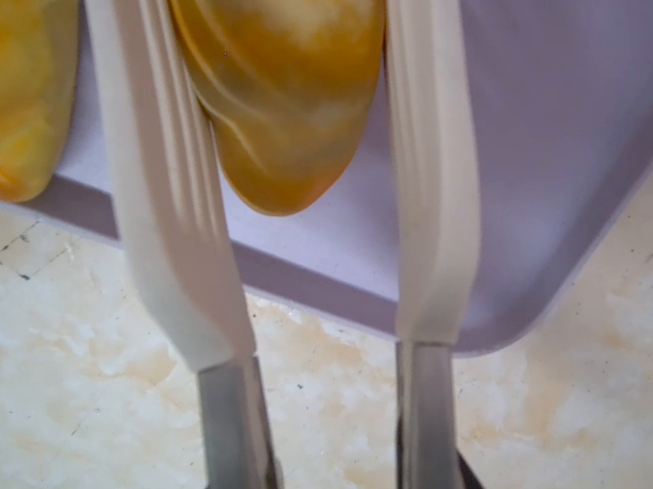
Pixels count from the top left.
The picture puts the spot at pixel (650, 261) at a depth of 16 centimeters.
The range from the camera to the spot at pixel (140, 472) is 19 centimeters.
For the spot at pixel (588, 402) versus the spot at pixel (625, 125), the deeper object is the spot at pixel (588, 402).
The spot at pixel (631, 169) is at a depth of 14 centimeters.
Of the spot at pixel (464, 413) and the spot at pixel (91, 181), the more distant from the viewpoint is the spot at pixel (464, 413).
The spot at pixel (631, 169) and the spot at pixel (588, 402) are 11 centimeters apart.
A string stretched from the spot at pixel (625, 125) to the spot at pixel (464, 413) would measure 13 centimeters.
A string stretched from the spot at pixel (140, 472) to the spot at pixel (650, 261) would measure 24 centimeters.
